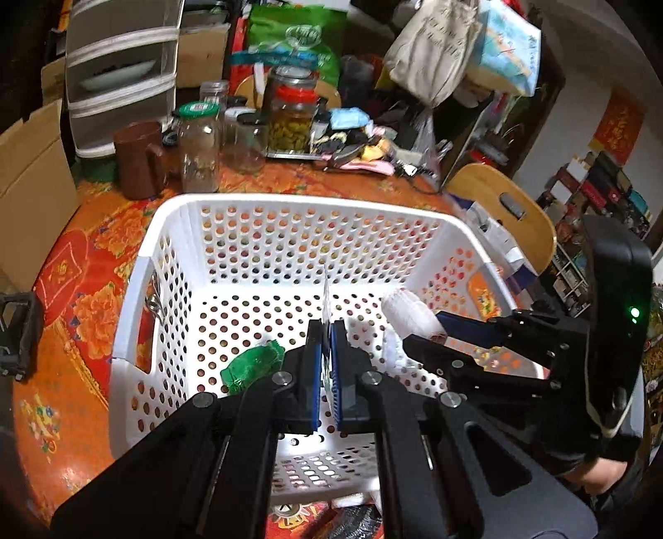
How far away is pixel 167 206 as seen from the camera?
0.172m

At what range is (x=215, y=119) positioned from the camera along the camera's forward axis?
0.300 meters

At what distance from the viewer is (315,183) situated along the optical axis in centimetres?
46.7

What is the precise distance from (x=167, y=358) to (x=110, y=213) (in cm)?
30.7

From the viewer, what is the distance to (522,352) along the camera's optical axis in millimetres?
130

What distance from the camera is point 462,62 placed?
499mm

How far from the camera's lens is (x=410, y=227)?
0.257 m

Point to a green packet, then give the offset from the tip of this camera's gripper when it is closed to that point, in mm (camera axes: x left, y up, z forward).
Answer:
(253,365), offset (64, -59, 80)

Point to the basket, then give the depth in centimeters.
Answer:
[166,232], 16.6 centimeters

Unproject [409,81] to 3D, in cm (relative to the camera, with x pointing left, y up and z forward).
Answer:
(-25.9, 55.0, 60.6)

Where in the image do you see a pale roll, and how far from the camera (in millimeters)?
[408,311], 188 millimeters

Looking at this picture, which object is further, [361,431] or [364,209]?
[364,209]

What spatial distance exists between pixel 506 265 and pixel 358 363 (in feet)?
1.759

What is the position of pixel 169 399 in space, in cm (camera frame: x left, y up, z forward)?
(11.2, -9.9, 13.9)

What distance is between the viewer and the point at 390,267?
0.299 metres

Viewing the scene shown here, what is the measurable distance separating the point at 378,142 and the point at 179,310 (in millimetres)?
565

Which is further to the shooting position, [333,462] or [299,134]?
[299,134]

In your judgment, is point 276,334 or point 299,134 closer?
point 276,334

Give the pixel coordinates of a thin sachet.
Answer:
[326, 290]

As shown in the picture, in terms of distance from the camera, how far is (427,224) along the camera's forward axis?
25.7 cm

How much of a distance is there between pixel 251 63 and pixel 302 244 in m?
0.837
